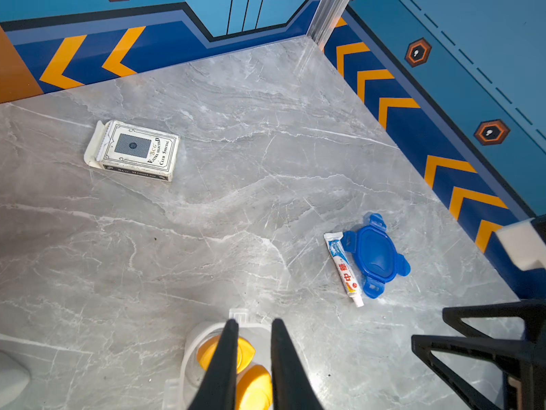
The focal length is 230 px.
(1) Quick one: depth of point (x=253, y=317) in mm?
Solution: It's roughly 291 mm from the lens.
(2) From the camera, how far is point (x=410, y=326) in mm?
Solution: It's roughly 365 mm from the lens.
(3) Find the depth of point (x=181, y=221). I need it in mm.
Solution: About 302 mm from the camera.
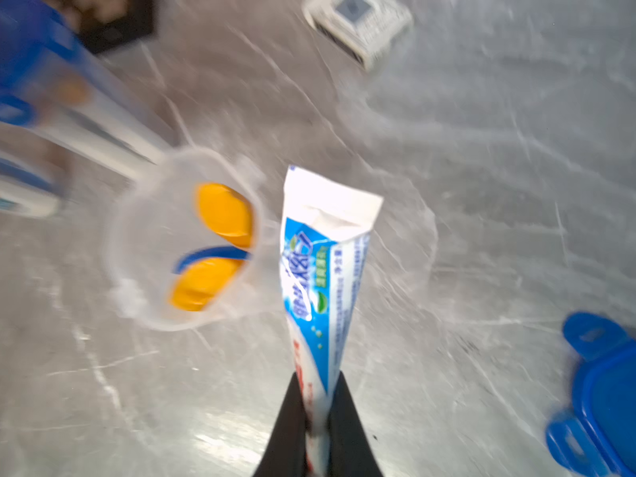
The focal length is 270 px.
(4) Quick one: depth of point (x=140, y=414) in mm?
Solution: It's roughly 259 mm from the lens.
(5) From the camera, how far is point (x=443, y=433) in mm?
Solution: It's roughly 208 mm from the lens.
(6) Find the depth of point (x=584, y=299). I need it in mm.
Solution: About 207 mm from the camera.
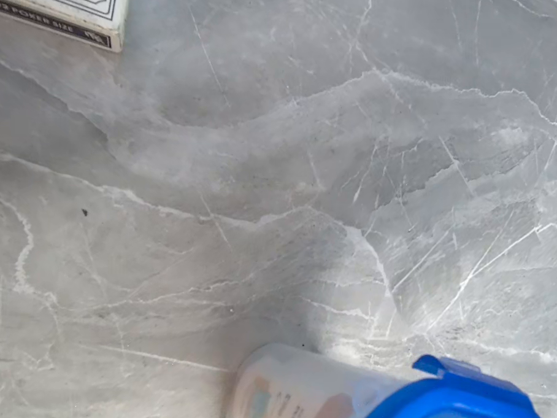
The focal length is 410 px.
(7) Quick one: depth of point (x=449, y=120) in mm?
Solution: It's roughly 298 mm from the lens.
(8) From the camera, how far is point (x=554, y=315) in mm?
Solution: It's roughly 306 mm from the lens.
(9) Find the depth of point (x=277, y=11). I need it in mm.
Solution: About 266 mm from the camera.
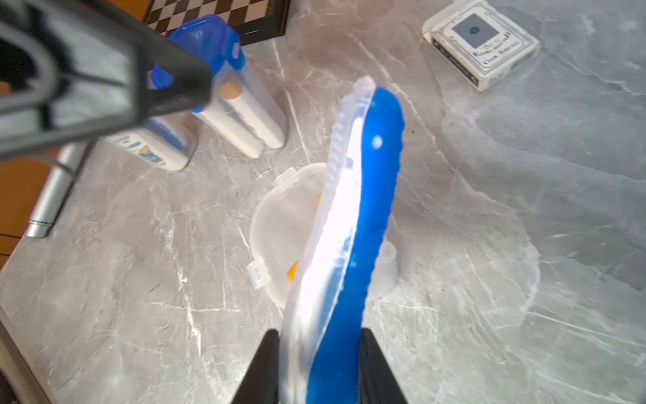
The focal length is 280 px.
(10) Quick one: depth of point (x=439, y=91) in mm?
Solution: It's roughly 318 mm from the lens.
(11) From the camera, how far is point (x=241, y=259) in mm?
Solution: It's roughly 337 mm from the lens.
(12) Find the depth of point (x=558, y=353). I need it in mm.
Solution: About 221 mm from the camera.
